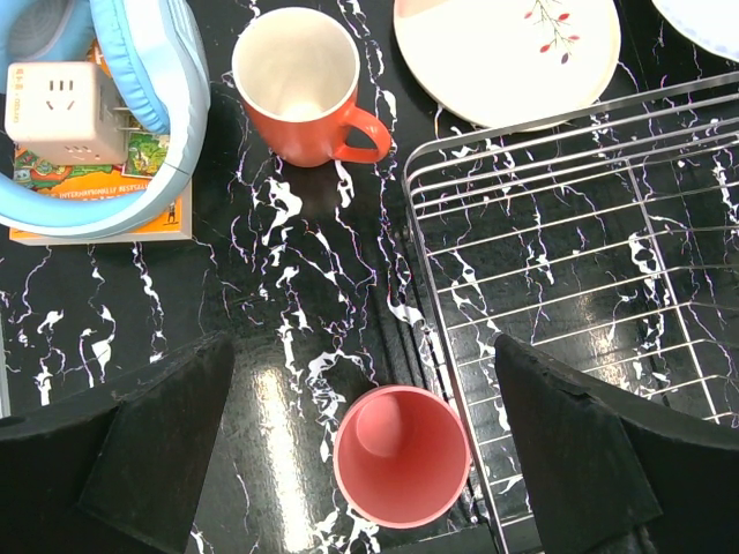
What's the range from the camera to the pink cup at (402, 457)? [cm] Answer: 33.9
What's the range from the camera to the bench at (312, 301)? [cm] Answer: 36.8
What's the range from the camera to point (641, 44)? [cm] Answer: 42.5
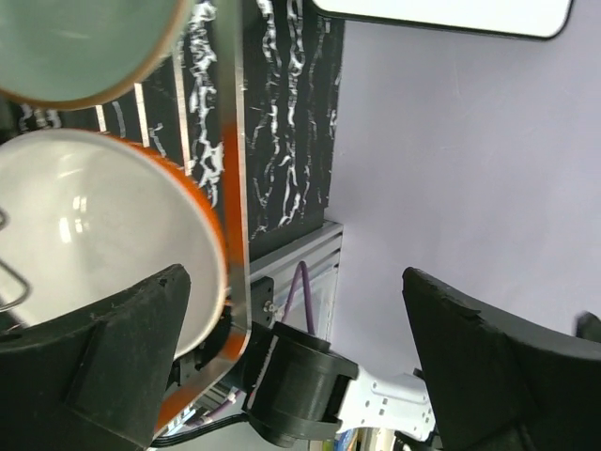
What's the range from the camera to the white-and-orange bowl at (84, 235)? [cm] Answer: 18.3
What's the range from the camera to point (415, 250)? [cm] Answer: 57.3
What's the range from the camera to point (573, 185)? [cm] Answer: 45.0
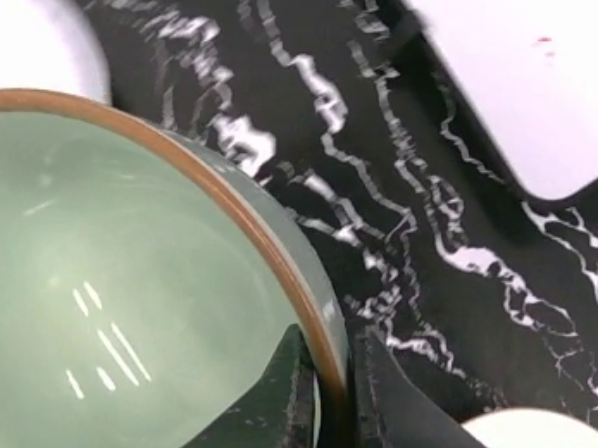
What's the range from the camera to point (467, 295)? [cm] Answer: 35.6
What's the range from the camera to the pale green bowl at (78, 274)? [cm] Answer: 17.5
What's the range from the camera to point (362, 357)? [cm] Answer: 12.4
